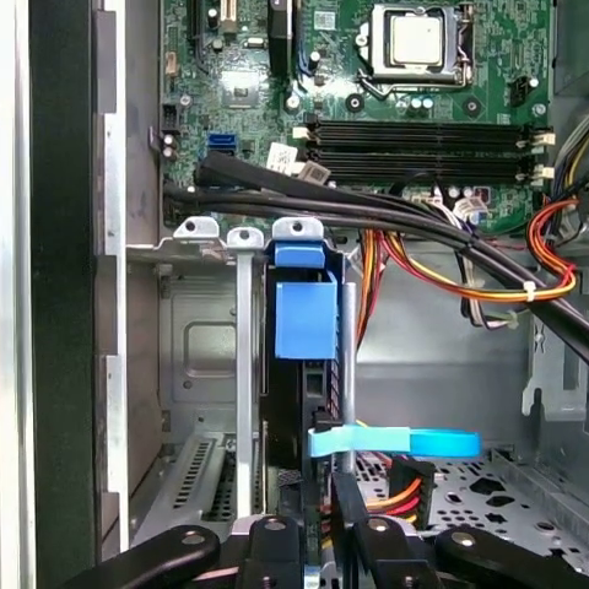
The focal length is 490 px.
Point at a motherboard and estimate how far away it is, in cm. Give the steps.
Pixel: (428, 92)
Edge pixels: (162, 116), (546, 116)
Size in the image = 546 - 162 = 384 px
Real size ~ 24.1 cm
Distance = focal length * real size / size in the image = 490 * 24.1 / 384 = 30.8 cm
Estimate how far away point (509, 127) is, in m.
0.301
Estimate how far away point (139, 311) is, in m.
0.266
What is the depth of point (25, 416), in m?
0.318
